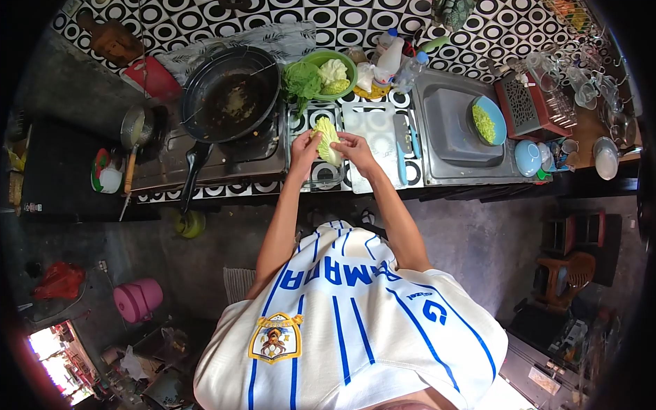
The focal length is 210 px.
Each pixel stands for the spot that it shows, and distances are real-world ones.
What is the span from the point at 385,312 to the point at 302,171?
0.371 m

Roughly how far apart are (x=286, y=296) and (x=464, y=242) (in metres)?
1.828

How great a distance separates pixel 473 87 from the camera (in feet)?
2.377

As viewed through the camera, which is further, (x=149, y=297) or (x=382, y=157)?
(x=149, y=297)

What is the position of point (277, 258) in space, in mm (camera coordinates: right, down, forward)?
(-108, 115, 442)

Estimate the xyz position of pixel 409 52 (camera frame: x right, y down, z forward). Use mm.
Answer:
(279, -518, 553)

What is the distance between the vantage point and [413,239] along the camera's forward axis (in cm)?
46.1

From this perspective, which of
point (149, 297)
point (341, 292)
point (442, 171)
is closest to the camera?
point (341, 292)

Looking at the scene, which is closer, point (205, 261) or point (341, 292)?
point (341, 292)

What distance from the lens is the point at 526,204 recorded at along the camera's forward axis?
5.348 ft

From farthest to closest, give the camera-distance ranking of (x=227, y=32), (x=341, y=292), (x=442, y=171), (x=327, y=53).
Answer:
1. (x=442, y=171)
2. (x=327, y=53)
3. (x=227, y=32)
4. (x=341, y=292)

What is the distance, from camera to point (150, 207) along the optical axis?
4.450 ft

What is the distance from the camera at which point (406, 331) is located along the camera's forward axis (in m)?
0.201

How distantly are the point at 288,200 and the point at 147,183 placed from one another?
612mm

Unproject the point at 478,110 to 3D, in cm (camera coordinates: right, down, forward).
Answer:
(60.8, -37.2, 63.9)

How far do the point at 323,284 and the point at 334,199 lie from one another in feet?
3.990

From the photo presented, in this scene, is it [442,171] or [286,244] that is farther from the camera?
[442,171]

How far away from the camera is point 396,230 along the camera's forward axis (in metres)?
0.478

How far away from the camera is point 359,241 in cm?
46.2

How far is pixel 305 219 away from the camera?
5.046ft

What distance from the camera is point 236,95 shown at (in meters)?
0.546

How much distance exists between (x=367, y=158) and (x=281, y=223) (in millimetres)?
263

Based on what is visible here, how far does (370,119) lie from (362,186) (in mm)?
244
